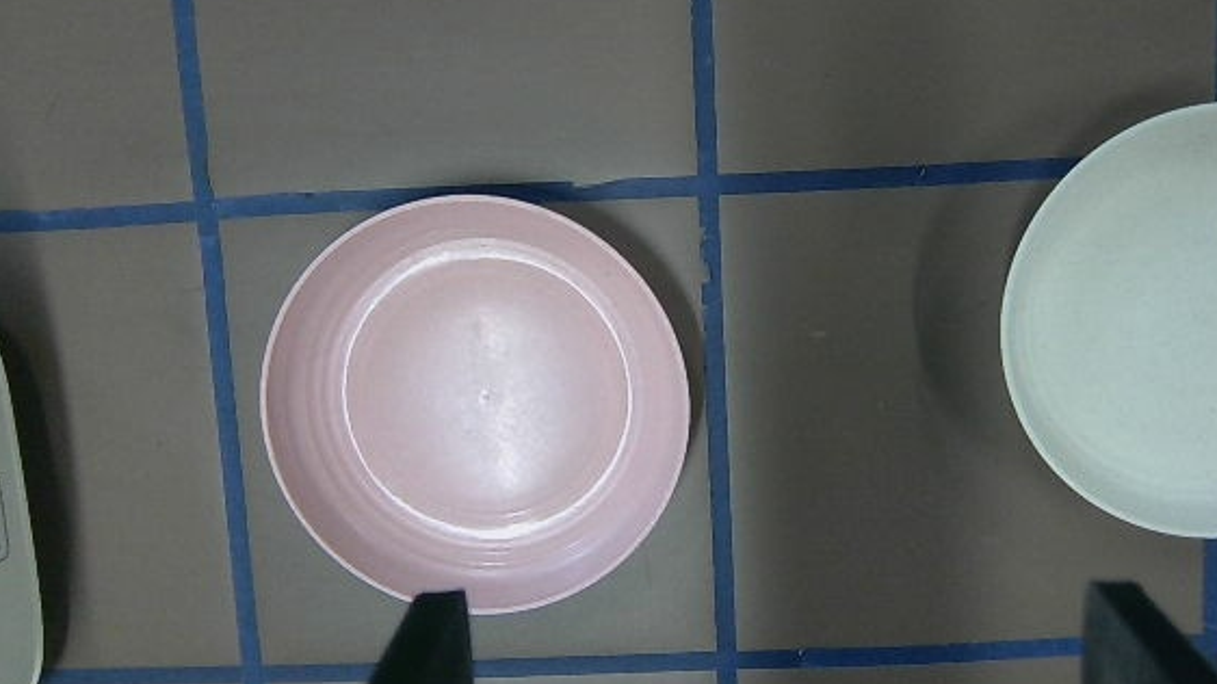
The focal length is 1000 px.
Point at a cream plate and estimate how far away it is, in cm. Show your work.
Position in the image: (1194, 321)
Endpoints: (1189, 107), (1189, 537)
Apparent span = 537 - 107 = 430 px
True span ~ 20.1 cm
Depth = focal length * true span / apparent span = 1000 * 20.1 / 430 = 46.7 cm
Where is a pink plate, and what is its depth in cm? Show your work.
Position in the image: (475, 401)
Endpoints: (260, 405), (689, 405)
Apparent span = 689 - 260 = 429 px
True span ~ 20.4 cm
Depth = focal length * true span / apparent span = 1000 * 20.4 / 429 = 47.6 cm
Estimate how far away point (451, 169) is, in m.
0.485
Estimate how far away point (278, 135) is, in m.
0.485
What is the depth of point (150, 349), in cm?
49.9
